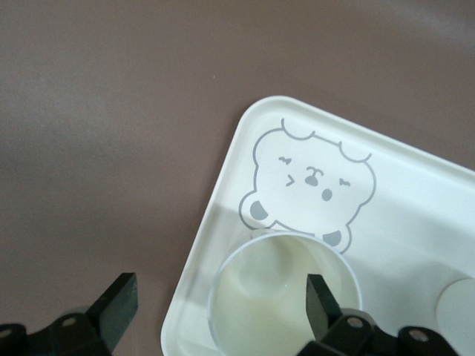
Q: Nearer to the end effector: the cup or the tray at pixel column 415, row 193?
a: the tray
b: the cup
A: b
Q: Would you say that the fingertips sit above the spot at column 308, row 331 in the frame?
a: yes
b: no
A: a
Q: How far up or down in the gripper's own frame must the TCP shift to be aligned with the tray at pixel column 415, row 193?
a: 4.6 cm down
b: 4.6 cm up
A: b
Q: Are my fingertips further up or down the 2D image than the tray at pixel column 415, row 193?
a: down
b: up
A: a
